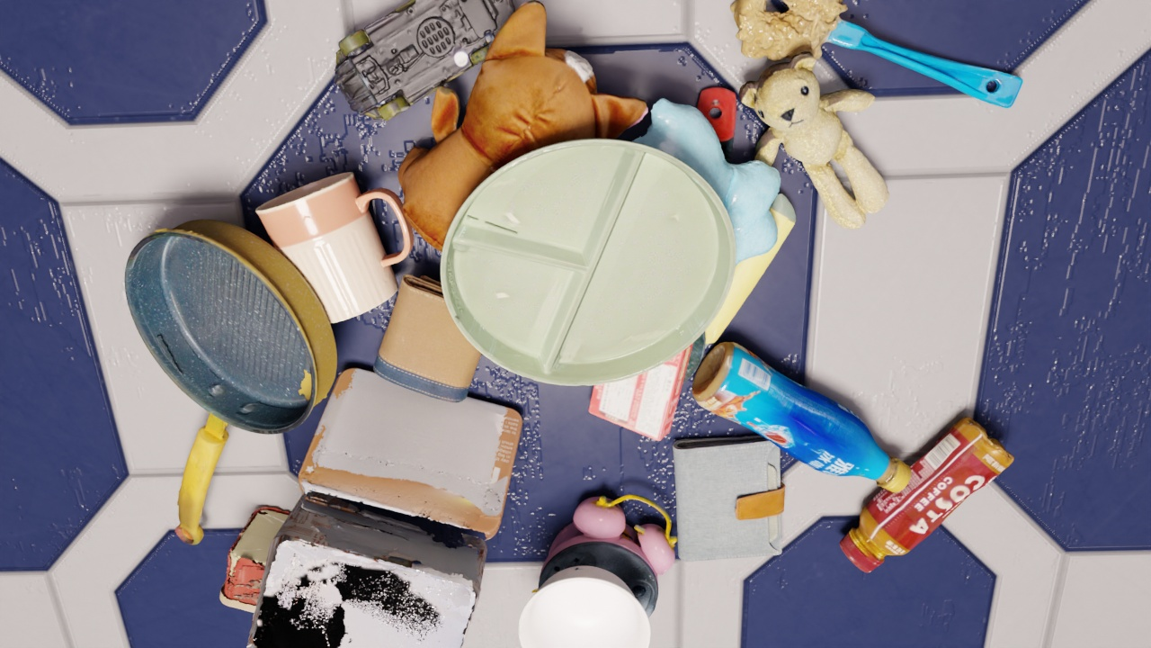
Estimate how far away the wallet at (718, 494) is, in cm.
80.3
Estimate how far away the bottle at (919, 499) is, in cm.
78.6
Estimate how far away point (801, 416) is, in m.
0.725
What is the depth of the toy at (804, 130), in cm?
66.7
